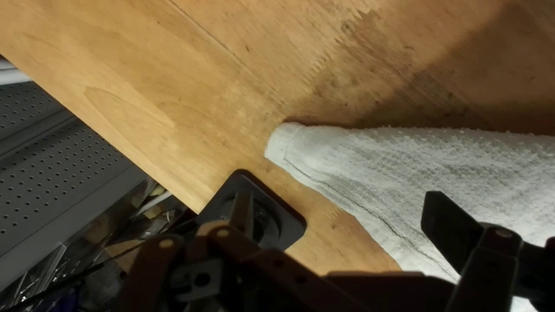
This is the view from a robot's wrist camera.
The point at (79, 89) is 0.0 cm above the table.
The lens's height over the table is 19.7 cm.
